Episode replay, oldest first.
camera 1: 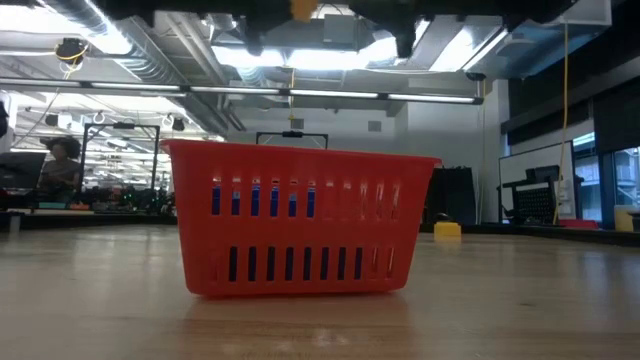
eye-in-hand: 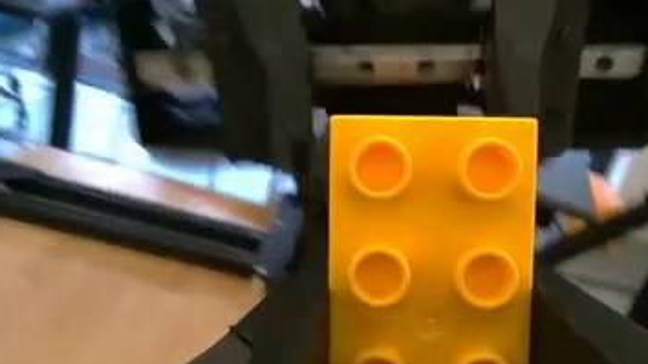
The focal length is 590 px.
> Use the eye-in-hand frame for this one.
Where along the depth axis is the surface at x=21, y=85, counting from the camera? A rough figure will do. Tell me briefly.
Looks like 308 cm.
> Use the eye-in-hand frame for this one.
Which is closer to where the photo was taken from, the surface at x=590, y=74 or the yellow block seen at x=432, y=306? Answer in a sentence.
The yellow block seen at x=432, y=306 is nearer.
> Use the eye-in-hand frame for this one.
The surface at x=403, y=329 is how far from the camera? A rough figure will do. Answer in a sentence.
It's roughly 9 cm from the lens.
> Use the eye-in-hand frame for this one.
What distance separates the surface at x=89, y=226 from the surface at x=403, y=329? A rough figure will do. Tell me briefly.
Just about 59 cm.
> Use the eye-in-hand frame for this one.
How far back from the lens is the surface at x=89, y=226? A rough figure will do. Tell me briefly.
Close to 63 cm.
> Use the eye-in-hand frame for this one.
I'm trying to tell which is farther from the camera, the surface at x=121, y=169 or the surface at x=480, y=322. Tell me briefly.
The surface at x=121, y=169, I'd say.
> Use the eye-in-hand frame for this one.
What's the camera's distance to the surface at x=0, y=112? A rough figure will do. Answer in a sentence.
It's roughly 288 cm from the lens.
